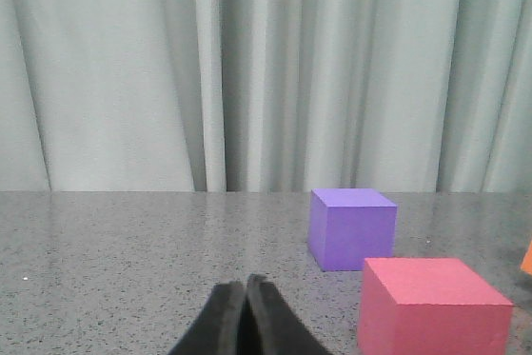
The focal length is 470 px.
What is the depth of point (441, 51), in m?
0.623
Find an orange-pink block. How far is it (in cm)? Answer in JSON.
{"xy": [434, 326], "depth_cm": 23.9}
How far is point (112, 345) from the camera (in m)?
0.298
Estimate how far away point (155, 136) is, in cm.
64.0
